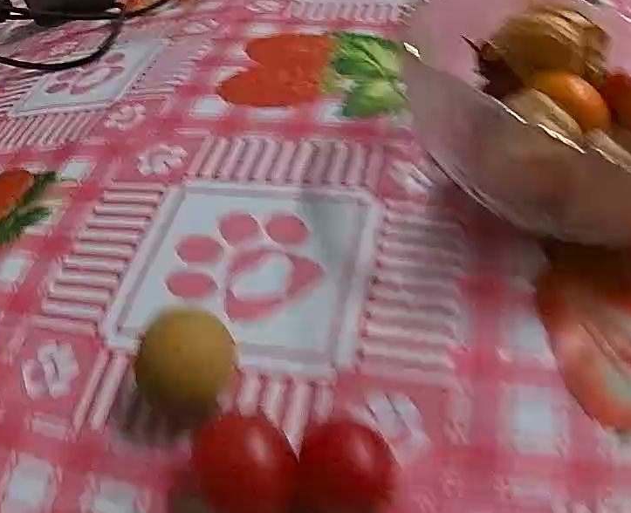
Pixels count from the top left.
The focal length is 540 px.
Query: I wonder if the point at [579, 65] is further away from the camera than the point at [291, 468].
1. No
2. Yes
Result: 2.
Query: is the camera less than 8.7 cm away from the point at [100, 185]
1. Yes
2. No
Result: 2.
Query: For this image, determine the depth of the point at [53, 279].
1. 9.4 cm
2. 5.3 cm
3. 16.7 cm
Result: 3.
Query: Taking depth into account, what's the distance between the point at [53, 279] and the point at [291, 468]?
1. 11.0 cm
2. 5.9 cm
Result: 1.
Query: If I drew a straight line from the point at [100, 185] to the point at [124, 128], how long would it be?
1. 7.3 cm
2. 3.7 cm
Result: 2.
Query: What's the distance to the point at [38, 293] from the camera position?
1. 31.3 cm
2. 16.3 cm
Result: 2.
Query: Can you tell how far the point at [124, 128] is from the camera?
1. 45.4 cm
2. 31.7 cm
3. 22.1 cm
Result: 3.
